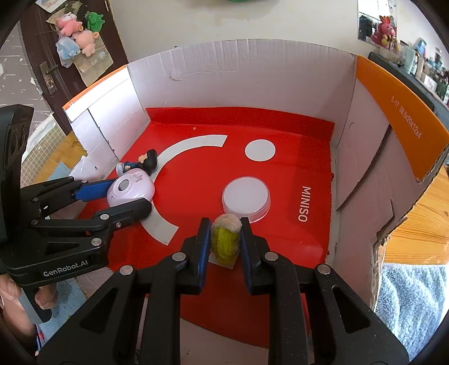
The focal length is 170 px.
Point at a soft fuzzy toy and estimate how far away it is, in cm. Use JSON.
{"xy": [225, 237], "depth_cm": 10.4}
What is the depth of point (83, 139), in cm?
15.5
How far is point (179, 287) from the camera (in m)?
0.063
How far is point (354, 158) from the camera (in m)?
0.108
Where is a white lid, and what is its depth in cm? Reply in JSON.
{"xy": [246, 196], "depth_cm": 13.5}
